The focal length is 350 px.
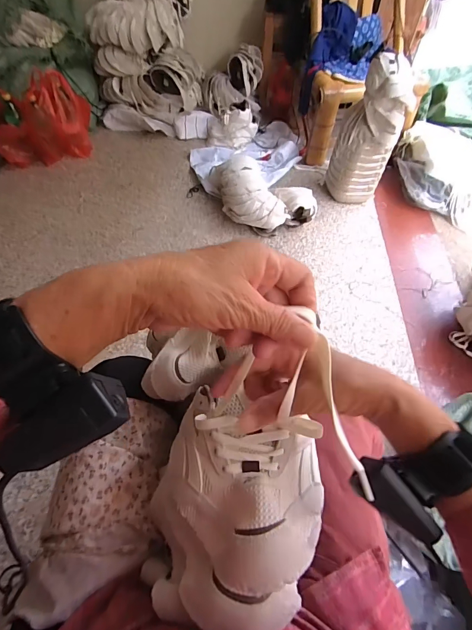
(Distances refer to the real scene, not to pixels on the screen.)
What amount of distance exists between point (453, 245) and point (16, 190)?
165.4cm

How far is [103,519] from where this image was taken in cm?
36.7

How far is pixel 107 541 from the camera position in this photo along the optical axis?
36.0 cm

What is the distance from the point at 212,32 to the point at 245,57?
39.0 cm

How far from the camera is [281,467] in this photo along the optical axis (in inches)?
12.36

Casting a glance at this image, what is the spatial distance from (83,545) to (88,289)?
1.016 feet

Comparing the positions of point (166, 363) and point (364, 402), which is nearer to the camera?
point (364, 402)

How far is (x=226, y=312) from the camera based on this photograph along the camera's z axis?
8.18 inches

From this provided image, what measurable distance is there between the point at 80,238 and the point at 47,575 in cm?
104.9

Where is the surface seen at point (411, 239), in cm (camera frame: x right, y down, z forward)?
(67.3, -28.9, 133.4)

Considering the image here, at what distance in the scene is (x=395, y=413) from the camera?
0.26m

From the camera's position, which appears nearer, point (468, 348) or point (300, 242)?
point (468, 348)

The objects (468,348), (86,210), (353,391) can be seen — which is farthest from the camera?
(86,210)

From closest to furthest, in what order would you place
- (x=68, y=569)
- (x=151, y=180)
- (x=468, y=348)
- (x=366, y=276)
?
1. (x=68, y=569)
2. (x=468, y=348)
3. (x=366, y=276)
4. (x=151, y=180)

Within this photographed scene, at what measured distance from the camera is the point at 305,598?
334 millimetres

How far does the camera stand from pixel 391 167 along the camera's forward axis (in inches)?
60.41

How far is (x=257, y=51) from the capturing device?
1614mm

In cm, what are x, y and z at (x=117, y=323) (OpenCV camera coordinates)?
(-6.9, 0.5, 20.5)

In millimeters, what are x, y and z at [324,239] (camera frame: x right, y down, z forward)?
(322, -274, 1266)

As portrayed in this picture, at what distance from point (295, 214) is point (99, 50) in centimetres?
113.2

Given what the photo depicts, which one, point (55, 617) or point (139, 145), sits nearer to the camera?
point (55, 617)

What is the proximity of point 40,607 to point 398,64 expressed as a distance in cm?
146.2

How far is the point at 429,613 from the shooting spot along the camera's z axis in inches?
23.08
